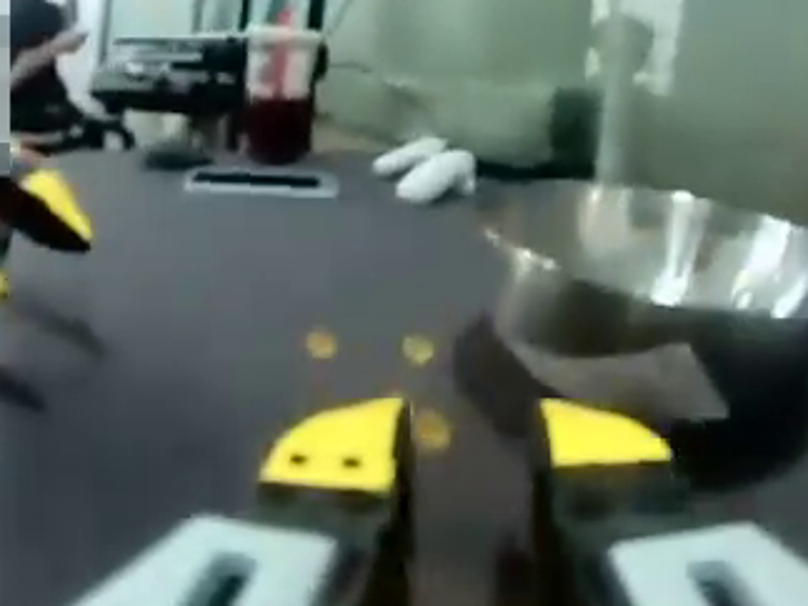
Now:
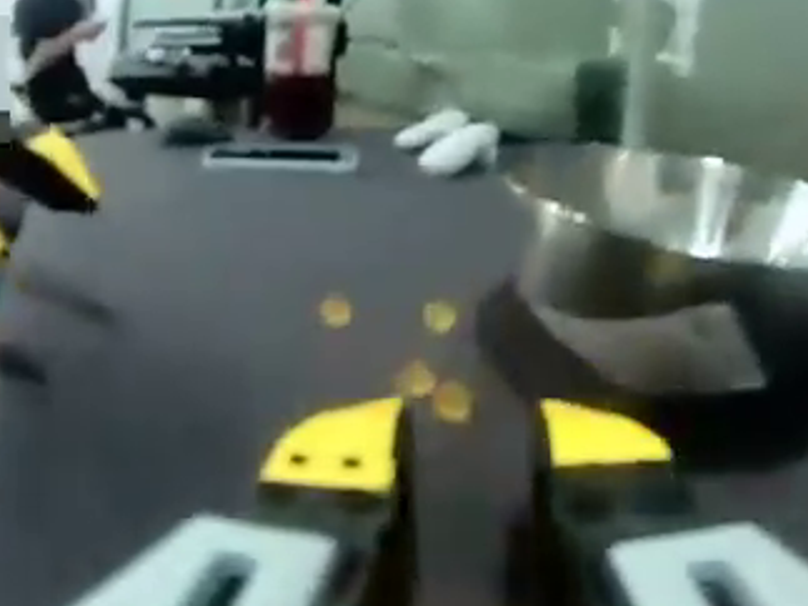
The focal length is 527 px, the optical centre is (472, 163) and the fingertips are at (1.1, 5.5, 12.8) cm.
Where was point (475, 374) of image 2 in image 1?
[453, 405]
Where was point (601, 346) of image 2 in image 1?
[576, 383]
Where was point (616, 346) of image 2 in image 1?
[590, 383]
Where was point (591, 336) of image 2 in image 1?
[566, 374]
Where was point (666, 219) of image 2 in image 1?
[637, 256]
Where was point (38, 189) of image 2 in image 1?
[33, 228]
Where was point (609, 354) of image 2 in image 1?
[583, 390]
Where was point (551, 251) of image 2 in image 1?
[524, 294]
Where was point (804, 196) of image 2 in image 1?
[770, 232]
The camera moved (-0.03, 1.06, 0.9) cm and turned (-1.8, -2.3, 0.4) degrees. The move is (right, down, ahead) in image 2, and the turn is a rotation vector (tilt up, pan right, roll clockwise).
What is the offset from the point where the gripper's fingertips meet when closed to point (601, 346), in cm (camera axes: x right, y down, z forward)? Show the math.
In image 1: (576, 383)
Lens distortion: too large to triangulate
Estimated depth ≈ 17.5 cm
Right of the camera ≈ 4.6 cm
Down from the camera ≈ 6.5 cm
Offset = (right, down, depth) - fingertips = (4.6, 6.5, 17.5) - (1.1, 5.5, 12.8) = (3.5, 1.0, 4.7) cm
Would closing now pinch that exact spot? no
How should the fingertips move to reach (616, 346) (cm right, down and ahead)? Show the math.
In image 1: (590, 383)
Lens distortion: too large to triangulate
Estimated depth ≈ 16.9 cm
Right of the camera ≈ 5.0 cm
Down from the camera ≈ 6.3 cm
Offset = (right, down, depth) - fingertips = (5.0, 6.3, 16.9) - (1.1, 5.5, 12.8) = (3.9, 0.8, 4.1) cm
Would closing now pinch that exact spot? no
